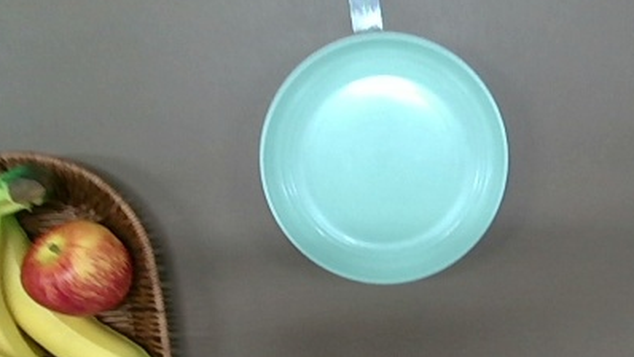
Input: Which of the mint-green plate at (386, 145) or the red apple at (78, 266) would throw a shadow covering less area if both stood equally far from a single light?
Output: the red apple
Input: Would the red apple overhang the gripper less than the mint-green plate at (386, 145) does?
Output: yes
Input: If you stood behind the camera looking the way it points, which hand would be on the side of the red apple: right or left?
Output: left
